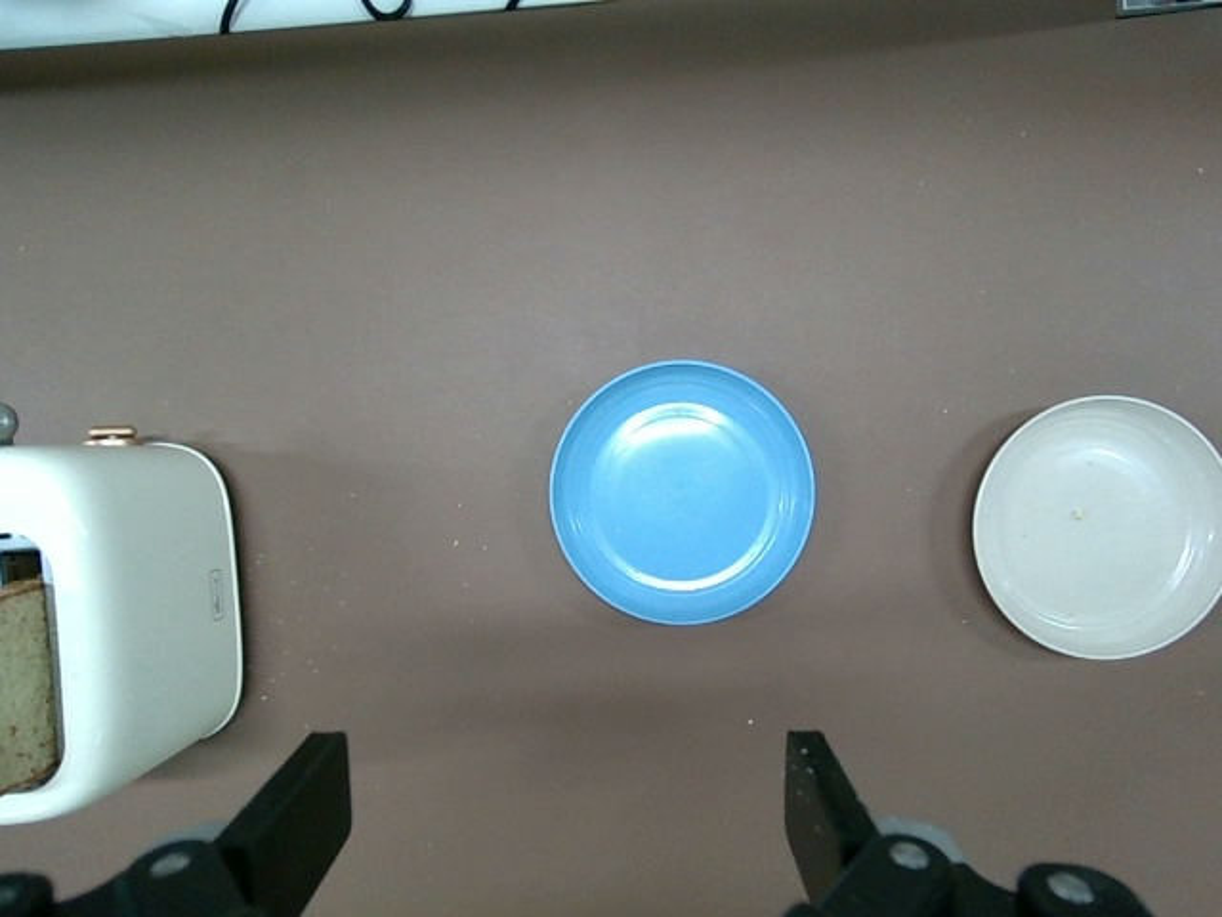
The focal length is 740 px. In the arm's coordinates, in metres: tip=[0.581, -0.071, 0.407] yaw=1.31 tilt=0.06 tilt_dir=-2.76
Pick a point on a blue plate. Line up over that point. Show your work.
Blue plate: pixel (680, 469)
Where the gripper would land: (623, 526)
Error right in the image: about 0.044 m
Error up in the image: about 0.043 m
Image right, in the arm's axes = (cos(yaw), sin(yaw)) = (cos(1.31), sin(1.31)) = (0.258, 0.966)
Image up, in the arm's axes = (-sin(yaw), cos(yaw)) = (-0.966, 0.258)
Move = error right * image right + error up * image up = 0.044 * (0.258, 0.966) + 0.043 * (-0.966, 0.258) = (-0.030, 0.054) m
New position = tip + move = (0.581, -0.071) + (-0.030, 0.054) = (0.551, -0.017) m
Length of the move = sqrt((-0.030)^2 + 0.054^2) = 0.062 m
Lined up already (within 0.02 m)? 0.062 >= 0.02, so no
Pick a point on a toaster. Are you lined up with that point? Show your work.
Toaster: pixel (121, 520)
Where the gripper would land: (623, 526)
Error right in the image: about -0.306 m
Error up in the image: about 0.023 m
Image right, in the arm's axes = (cos(yaw), sin(yaw)) = (cos(1.31), sin(1.31)) = (0.258, 0.966)
Image up, in the arm's axes = (-sin(yaw), cos(yaw)) = (-0.966, 0.258)
Move = error right * image right + error up * image up = -0.306 * (0.258, 0.966) + 0.023 * (-0.966, 0.258) = (-0.101, -0.290) m
New position = tip + move = (0.581, -0.071) + (-0.101, -0.290) = (0.480, -0.361) m
Length of the move = sqrt((-0.101)^2 + (-0.290)^2) = 0.307 m
Lined up (within 0.02 m)? 0.307 >= 0.02, so no
